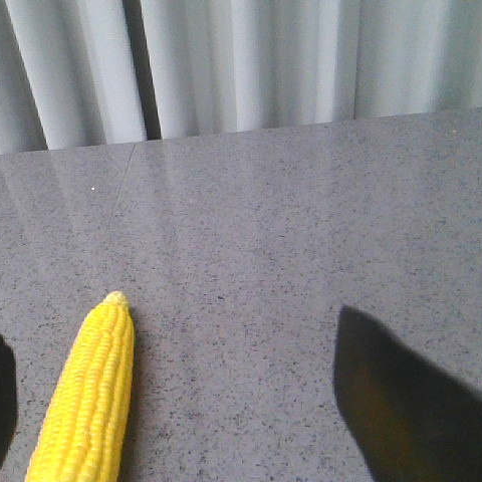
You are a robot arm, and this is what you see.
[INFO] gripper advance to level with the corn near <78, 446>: 0.114 metres
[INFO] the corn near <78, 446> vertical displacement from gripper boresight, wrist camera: 0.135 metres down
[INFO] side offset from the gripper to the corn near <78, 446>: 0.053 metres left
